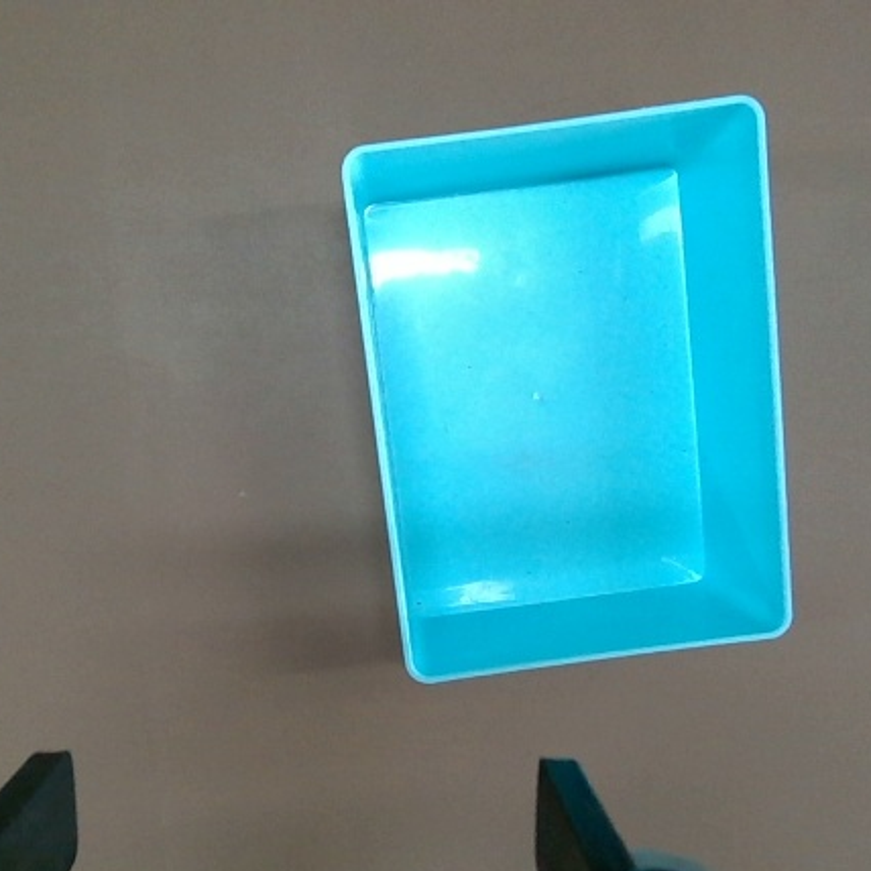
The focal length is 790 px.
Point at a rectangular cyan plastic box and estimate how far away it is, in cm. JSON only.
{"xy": [566, 275], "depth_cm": 54.4}
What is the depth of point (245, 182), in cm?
53.8
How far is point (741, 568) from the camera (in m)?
0.52
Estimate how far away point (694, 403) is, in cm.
55.5
